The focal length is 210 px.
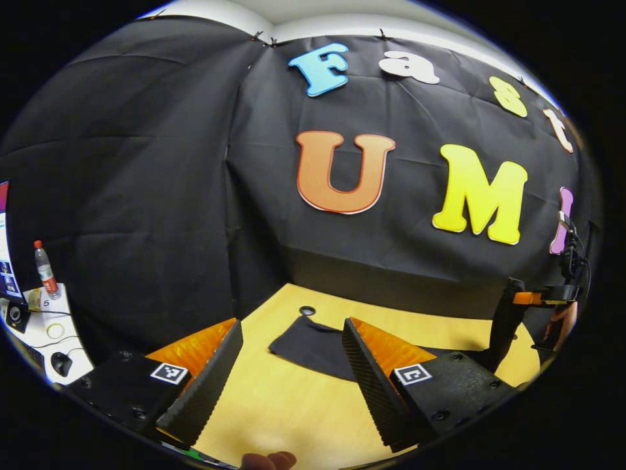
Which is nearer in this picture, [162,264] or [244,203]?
[162,264]

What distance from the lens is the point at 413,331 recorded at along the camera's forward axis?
523 mm

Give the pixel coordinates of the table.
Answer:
(287, 404)

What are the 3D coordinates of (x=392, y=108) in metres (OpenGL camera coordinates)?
(0.267, 0.470, -0.529)

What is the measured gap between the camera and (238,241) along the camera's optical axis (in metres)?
0.766

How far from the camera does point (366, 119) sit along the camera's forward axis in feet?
1.878

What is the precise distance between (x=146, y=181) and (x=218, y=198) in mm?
277

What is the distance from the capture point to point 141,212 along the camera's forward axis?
479 millimetres

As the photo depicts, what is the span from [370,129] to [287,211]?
42.2 cm

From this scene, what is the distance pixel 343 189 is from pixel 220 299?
25.88 inches

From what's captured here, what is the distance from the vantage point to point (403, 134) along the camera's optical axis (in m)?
0.534

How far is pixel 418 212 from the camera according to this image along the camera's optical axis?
0.554m

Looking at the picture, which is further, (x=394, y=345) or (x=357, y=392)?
(x=357, y=392)

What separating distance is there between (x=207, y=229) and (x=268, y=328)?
43.6 cm

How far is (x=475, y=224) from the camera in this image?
48.7 cm

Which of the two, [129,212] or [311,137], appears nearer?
[129,212]

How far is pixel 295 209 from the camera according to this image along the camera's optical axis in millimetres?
691

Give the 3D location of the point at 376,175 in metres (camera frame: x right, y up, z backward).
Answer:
(0.194, 0.202, -0.589)
